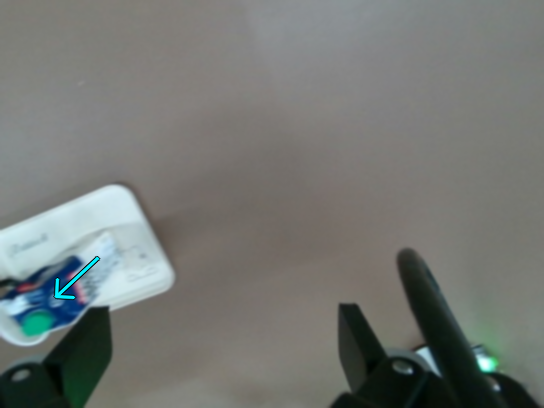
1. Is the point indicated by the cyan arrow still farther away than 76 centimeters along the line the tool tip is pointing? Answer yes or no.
No.
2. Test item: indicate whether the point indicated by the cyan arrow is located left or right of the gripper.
left
